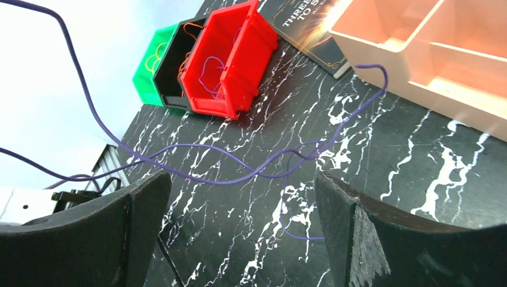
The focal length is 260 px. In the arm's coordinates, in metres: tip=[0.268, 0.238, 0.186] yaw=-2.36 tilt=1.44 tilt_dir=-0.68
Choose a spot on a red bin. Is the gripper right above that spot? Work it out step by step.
Red bin: pixel (230, 60)
Spot straight below the gripper: (349, 227)
Error right in the picture ~ -0.096 m
Error up in the picture ~ 0.237 m
Picture right, in the arm's axes = (cos(yaw), sin(yaw)) = (cos(-2.36), sin(-2.36)) = (-0.710, -0.704)
Picture up, in the arm's axes = (-sin(yaw), cos(yaw)) = (0.704, -0.710)
Move = error right * picture right + error up * picture up = -0.096 * (-0.710, -0.704) + 0.237 * (0.704, -0.710) = (0.235, -0.101) m
Target = tip + move = (0.268, 0.238) + (0.235, -0.101) = (0.503, 0.137) m
Distance to move = sqrt(0.235**2 + (-0.101)**2) = 0.256 m
Lined up (within 0.02 m)? 0.256 >= 0.02, so no
